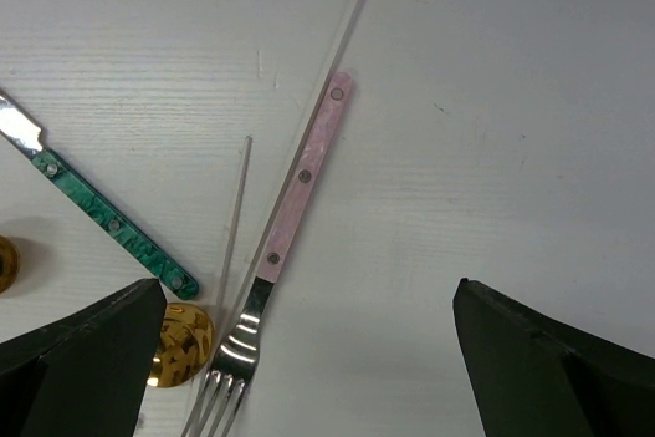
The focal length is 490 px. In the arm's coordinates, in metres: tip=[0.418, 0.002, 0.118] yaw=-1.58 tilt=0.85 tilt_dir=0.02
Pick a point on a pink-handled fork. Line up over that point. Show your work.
Pink-handled fork: pixel (297, 187)
Going straight down, the gripper lands at: (316, 258)
Offset right in the picture ~ -0.009 m
Offset up in the picture ~ 0.038 m
Picture right, in the arm's axes = (cos(yaw), sin(yaw)) = (cos(-1.58), sin(-1.58)) = (-0.009, -1.000)
Picture up, in the arm's axes = (-sin(yaw), cos(yaw)) = (1.000, -0.009)
Move = offset right * picture right + offset up * picture up = -0.009 * (-0.009, -1.000) + 0.038 * (1.000, -0.009) = (0.038, 0.009) m
Goal = tip + move = (0.418, 0.002) + (0.038, 0.009) = (0.456, 0.011) m
Distance to move = sqrt(0.038**2 + 0.009**2) = 0.039 m
Lined up before the move (within 0.02 m)? 0.039 >= 0.02, so no
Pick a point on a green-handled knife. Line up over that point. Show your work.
Green-handled knife: pixel (111, 218)
Going straight down, the gripper lands at: (316, 258)
Offset right in the picture ~ -0.111 m
Offset up in the picture ~ 0.023 m
Picture right, in the arm's axes = (cos(yaw), sin(yaw)) = (cos(-1.58), sin(-1.58)) = (-0.009, -1.000)
Picture up, in the arm's axes = (-sin(yaw), cos(yaw)) = (1.000, -0.009)
Move = offset right * picture right + offset up * picture up = -0.111 * (-0.009, -1.000) + 0.023 * (1.000, -0.009) = (0.024, 0.111) m
Goal = tip + move = (0.418, 0.002) + (0.024, 0.111) = (0.442, 0.113) m
Distance to move = sqrt(0.024**2 + 0.111**2) = 0.114 m
Lined up before the move (within 0.02 m)? 0.114 >= 0.02, so no
